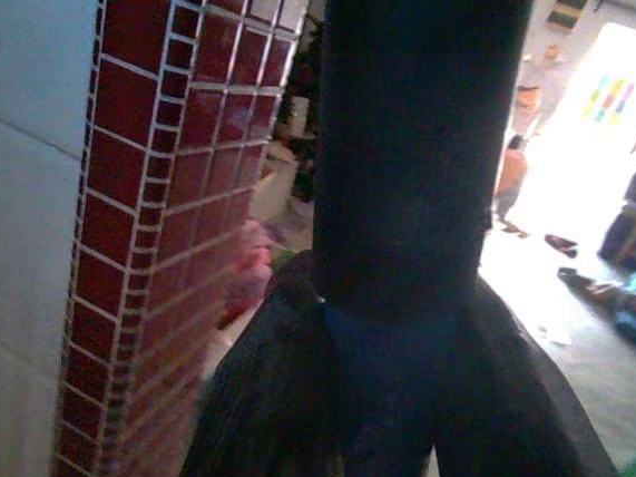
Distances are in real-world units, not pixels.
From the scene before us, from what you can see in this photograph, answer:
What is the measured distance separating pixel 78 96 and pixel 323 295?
0.307 m

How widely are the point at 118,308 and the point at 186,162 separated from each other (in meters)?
0.130

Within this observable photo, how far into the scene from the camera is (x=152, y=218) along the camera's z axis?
0.331 meters

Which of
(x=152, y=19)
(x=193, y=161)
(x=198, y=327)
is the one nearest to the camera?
(x=152, y=19)

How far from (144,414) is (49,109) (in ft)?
0.966

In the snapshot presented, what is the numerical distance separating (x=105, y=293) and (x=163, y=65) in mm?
184

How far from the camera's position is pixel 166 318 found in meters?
0.409

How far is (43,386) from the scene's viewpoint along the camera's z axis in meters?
0.439

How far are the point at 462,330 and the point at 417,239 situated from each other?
0.057ft

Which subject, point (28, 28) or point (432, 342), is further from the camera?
point (28, 28)

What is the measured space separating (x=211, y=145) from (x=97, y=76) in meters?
0.086

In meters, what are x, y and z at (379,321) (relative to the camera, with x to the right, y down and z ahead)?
(0.009, 0.012, 0.066)

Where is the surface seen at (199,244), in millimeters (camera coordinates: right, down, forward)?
(-104, 5, 404)

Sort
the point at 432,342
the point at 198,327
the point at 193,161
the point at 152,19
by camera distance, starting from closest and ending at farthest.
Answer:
the point at 432,342 < the point at 152,19 < the point at 193,161 < the point at 198,327

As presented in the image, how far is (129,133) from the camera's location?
0.302 meters

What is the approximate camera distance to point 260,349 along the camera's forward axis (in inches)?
2.47

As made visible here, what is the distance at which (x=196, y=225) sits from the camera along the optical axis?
383 millimetres

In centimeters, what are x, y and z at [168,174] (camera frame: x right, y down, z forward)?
(-10.4, -4.5, 32.0)

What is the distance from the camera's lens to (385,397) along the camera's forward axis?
70mm

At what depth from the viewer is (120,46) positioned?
0.282m

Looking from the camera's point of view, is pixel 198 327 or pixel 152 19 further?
pixel 198 327

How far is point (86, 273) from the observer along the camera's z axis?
0.358 meters

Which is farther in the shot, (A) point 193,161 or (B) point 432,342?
(A) point 193,161
